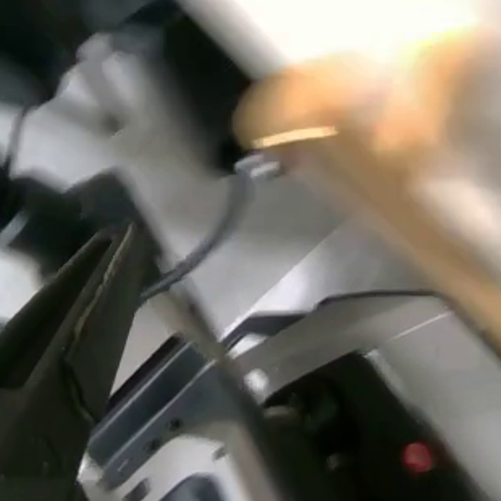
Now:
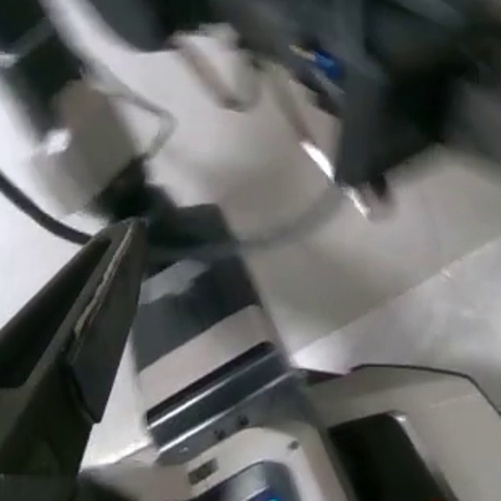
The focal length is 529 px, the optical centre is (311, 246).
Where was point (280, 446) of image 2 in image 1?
[207, 456]
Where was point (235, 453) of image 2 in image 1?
[165, 469]
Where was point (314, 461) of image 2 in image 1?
[242, 467]
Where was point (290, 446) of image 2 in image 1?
[216, 455]
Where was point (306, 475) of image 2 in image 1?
[235, 486]
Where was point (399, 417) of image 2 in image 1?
[370, 353]
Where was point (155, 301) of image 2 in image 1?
hidden
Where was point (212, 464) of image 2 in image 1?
[145, 485]
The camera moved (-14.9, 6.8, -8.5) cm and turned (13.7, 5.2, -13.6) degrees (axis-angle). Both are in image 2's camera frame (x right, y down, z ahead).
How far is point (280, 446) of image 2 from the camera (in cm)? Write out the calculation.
Same point in image 1: (207, 456)
Lens distortion: small
With the camera's turn undone = (207, 456) rotated by (-13.7, -5.2, 13.6) degrees = (67, 585)
Shift in x = 67 - 280 = -213 px
Pixels from centre = 67 - 311 = -244 px
Depth = (focal length * move right - pixels from centre * move ahead) / shift = (529 * (-14.9) - (-244) * (-8.5)) / (-213) = (-7882.1 - 2074) / (-213) = -9956.1 / (-213) = 46.7 cm
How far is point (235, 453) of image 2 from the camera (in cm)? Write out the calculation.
Same point in image 1: (165, 469)
Lens distortion: small
With the camera's turn undone = (165, 469) rotated by (-13.7, -5.2, 13.6) degrees = (13, 592)
Shift in x = 13 - 235 = -222 px
Pixels from centre = 13 - 311 = -298 px
Depth = (focal length * move right - pixels from centre * move ahead) / shift = (529 * (-14.9) - (-298) * (-8.5)) / (-222) = (-7882.1 - 2533) / (-222) = -10415.1 / (-222) = 46.9 cm
